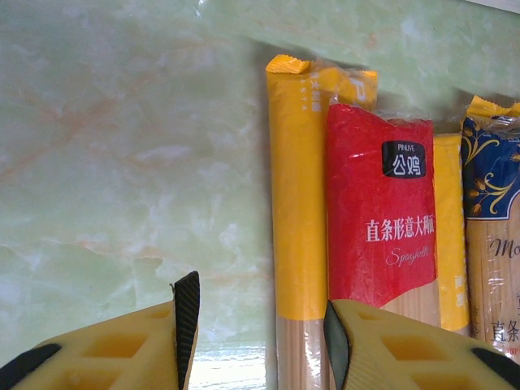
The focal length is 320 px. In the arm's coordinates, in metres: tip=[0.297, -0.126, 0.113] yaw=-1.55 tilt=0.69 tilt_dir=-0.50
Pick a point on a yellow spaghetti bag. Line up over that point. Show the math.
Yellow spaghetti bag: at (296, 204)
Where the gripper would land: (200, 256)
Gap right in the image ≈ 0.050 m
Gap up in the image ≈ 0.031 m
Image right, in the arm's axes = (cos(yaw), sin(yaw)) = (cos(-1.55), sin(-1.55)) = (0.021, -1.000)
Image up, in the arm's axes = (-sin(yaw), cos(yaw)) = (1.000, 0.021)
Move = gap right · image right + gap up · image up = 0.050 · (0.021, -1.000) + 0.031 · (1.000, 0.021) = (0.032, -0.049) m
New position = tip + move = (0.297, -0.126) + (0.032, -0.049) = (0.329, -0.175) m
Distance to move = √(0.032² + (-0.049)²) = 0.059 m
Lined up already (within 0.02 m)? 0.059 ≥ 0.02, so no
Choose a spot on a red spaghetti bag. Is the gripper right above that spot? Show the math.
Red spaghetti bag: at (381, 220)
Where the gripper would land: (200, 256)
Gap right in the image ≈ 0.087 m
Gap up in the image ≈ 0.022 m
Image right, in the arm's axes = (cos(yaw), sin(yaw)) = (cos(-1.55), sin(-1.55)) = (0.021, -1.000)
Image up, in the arm's axes = (-sin(yaw), cos(yaw)) = (1.000, 0.021)
Move = gap right · image right + gap up · image up = 0.087 · (0.021, -1.000) + 0.022 · (1.000, 0.021) = (0.024, -0.087) m
New position = tip + move = (0.297, -0.126) + (0.024, -0.087) = (0.321, -0.213) m
Distance to move = √(0.024² + (-0.087)²) = 0.090 m
Lined up (within 0.02 m)? 0.090 ≥ 0.02, so no
